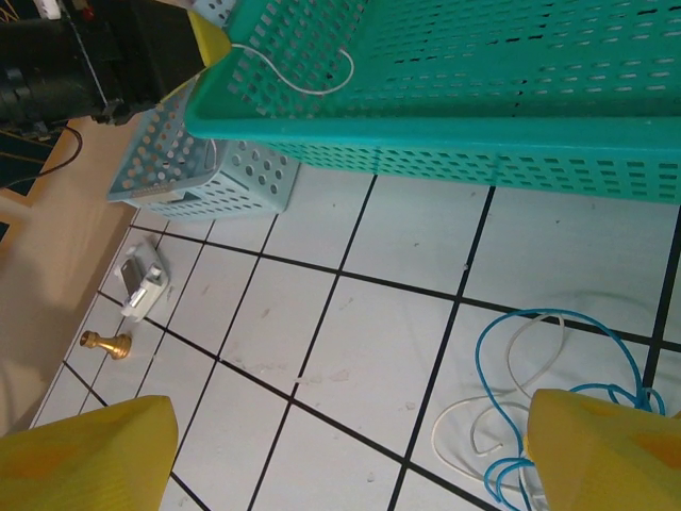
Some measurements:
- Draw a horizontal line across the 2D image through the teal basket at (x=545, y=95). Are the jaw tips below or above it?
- The jaw tips appear below the teal basket at (x=545, y=95) in the 2D image.
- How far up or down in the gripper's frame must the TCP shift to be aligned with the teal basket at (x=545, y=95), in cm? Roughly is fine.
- Go 5 centimeters up.
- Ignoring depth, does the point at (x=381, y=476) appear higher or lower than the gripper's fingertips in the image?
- The point at (x=381, y=476) is lower in the image.
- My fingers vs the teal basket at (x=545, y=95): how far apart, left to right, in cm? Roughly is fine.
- Should be 13 centimeters to the right.
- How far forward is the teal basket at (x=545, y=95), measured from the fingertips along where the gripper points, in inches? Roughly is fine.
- 9 inches more.
